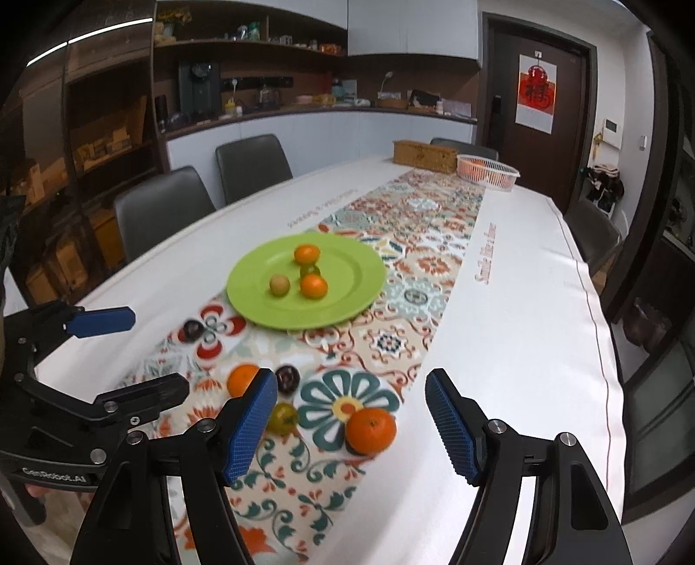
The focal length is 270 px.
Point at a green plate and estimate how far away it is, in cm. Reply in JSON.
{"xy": [361, 300], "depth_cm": 31.6}
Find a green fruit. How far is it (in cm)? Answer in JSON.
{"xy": [283, 417], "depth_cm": 20.1}
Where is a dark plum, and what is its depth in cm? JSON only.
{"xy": [288, 378], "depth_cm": 23.2}
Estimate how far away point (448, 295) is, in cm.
35.5
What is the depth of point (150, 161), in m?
0.892
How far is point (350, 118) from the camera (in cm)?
166.5
